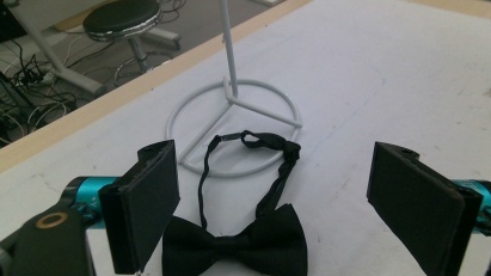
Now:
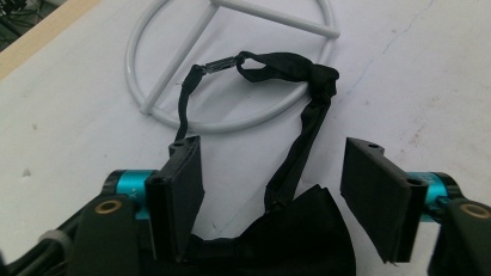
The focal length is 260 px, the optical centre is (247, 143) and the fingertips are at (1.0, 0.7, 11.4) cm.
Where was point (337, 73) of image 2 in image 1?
[300, 146]
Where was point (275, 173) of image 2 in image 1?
[261, 200]
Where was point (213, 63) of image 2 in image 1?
[227, 135]
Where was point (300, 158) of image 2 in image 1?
[276, 190]
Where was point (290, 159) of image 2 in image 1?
[271, 191]
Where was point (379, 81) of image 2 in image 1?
[324, 154]
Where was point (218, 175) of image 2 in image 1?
[225, 203]
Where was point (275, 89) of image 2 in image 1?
[263, 153]
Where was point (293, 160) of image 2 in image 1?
[272, 192]
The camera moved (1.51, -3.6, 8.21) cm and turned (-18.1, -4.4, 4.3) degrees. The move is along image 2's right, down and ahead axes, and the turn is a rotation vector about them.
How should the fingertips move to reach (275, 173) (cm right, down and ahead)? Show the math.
In image 1: (261, 200)
Lens distortion: small
Without the rotation = (261, 200) rotated by (18.1, 4.4, -4.3) degrees = (282, 115)
Shift in y = 115 - 173 = -58 px
Pixels from centre = 115 - 143 = -28 px
Depth = (focal length * move down - pixels from centre * move ahead) / shift = (260 * (-3.6) - (-28) * 8.21) / (-58) = (-936 - (-229.88)) / (-58) = -706.12 / (-58) = 12.2 cm
Right of the camera = (x - centre x) * depth / focal length = (275 - 247) * 12.2 / 260 = 1.3 cm
Down from the camera = (y - centre y) * depth / focal length = (173 - 143) * 12.2 / 260 = 1.4 cm
From the fingertips = (right, down, depth) - fingertips = (1.3, 1.4, 12.2) - (1.0, 0.7, 11.4) = (0.3, 0.7, 0.8) cm
Between the fingers? maybe
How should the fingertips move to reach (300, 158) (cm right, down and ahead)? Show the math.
In image 1: (276, 190)
Lens distortion: small
Without the rotation = (276, 190) rotated by (18.1, 4.4, -4.3) degrees = (297, 104)
Shift in y = 104 - 158 = -54 px
Pixels from centre = 104 - 143 = -39 px
Depth = (focal length * move down - pixels from centre * move ahead) / shift = (260 * (-3.6) - (-39) * 8.21) / (-54) = (-936 - (-320.19)) / (-54) = -615.81 / (-54) = 11.4 cm
Right of the camera = (x - centre x) * depth / focal length = (300 - 247) * 11.4 / 260 = 2.3 cm
Down from the camera = (y - centre y) * depth / focal length = (158 - 143) * 11.4 / 260 = 0.7 cm
From the fingertips = (right, down, depth) - fingertips = (2.3, 0.7, 11.4) - (1.0, 0.7, 11.4) = (1.3, 0.0, 0.0) cm
Between the fingers? yes
